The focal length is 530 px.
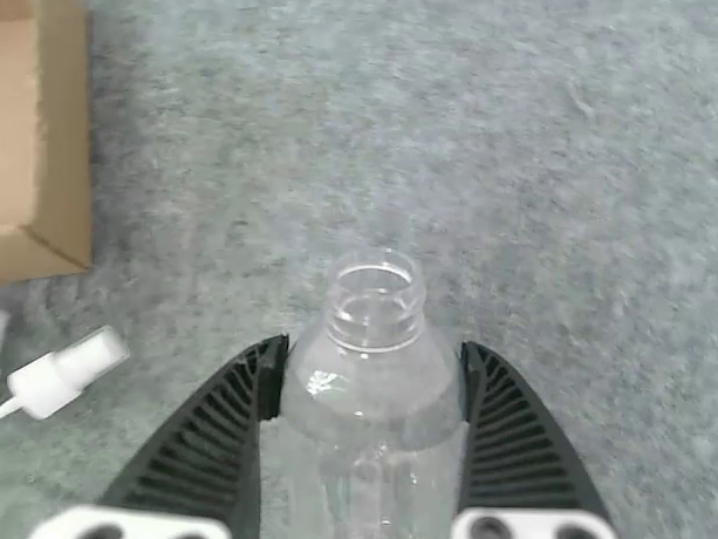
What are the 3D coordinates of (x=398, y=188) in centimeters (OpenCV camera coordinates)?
(2.1, -4.3, 27.6)

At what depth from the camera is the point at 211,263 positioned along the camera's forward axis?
0.853 feet

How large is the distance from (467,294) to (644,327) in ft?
0.282

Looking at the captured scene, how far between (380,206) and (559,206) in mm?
94

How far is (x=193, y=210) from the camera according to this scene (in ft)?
0.886

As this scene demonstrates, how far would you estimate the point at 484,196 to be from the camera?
27.5 cm

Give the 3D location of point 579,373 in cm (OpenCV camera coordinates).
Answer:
(10.2, 4.8, 24.3)

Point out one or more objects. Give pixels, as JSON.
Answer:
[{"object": "open-necked clear bottle", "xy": [375, 386]}]

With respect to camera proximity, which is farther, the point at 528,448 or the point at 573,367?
the point at 573,367

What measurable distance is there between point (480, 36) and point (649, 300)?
0.178 meters

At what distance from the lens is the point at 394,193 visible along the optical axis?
0.275 meters

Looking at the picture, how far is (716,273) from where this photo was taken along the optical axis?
0.262 metres

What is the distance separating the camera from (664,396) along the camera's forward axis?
24.0 cm

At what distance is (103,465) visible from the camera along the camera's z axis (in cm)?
22.7

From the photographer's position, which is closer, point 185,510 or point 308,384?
point 185,510

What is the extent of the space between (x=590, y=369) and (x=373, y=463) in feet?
0.537

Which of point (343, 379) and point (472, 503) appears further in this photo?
point (343, 379)

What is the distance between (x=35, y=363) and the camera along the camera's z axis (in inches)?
8.88
